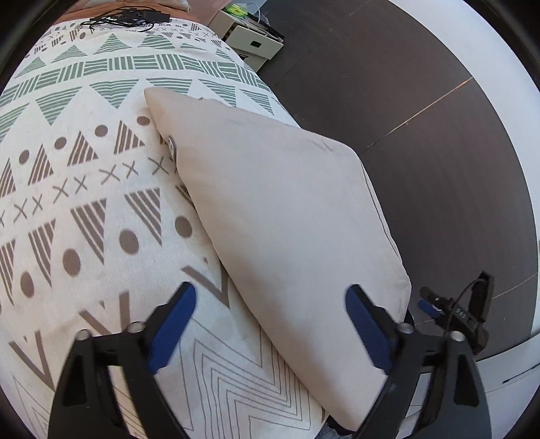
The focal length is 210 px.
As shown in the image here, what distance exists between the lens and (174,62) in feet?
0.66

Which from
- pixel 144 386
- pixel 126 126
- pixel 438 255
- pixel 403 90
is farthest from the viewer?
pixel 438 255

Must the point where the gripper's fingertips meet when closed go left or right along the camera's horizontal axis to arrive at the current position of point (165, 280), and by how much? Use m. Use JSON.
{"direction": "left", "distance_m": 0.061}

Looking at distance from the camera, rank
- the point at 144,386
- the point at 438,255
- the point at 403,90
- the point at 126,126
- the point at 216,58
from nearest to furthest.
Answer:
1. the point at 144,386
2. the point at 126,126
3. the point at 216,58
4. the point at 403,90
5. the point at 438,255

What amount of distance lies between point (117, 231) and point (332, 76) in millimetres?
1191

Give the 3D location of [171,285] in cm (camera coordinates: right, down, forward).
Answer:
(-5.8, 3.4, 11.1)

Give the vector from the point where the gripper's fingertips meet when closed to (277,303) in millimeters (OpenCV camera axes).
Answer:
(6, 15, 3)

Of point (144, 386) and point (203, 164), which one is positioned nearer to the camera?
point (144, 386)

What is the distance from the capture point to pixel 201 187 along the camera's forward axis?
0.458 feet

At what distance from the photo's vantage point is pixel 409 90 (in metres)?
0.64

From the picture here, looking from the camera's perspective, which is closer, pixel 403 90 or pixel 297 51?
pixel 403 90

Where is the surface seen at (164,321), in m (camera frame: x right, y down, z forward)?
(-0.042, 0.037, 0.070)

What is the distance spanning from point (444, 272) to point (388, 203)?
506 millimetres

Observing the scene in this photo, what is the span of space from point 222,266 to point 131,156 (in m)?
0.11

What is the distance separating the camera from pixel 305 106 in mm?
1022

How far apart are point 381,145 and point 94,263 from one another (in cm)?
108.6

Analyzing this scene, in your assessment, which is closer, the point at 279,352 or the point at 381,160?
the point at 279,352

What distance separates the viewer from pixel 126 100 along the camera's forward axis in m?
0.14

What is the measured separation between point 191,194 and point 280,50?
137.0 centimetres

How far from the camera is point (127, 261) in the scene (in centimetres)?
9.9

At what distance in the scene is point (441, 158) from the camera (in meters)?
0.67

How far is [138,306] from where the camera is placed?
0.305ft

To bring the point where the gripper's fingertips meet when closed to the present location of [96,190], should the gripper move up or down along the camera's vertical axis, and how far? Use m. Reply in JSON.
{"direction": "up", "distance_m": 0.059}

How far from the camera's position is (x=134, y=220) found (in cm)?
11.1

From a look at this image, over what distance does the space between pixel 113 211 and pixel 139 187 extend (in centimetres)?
2.6

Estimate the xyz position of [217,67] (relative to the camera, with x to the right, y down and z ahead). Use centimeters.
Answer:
(-8.2, -25.7, 25.1)

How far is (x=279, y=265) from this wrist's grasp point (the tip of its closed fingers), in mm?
18
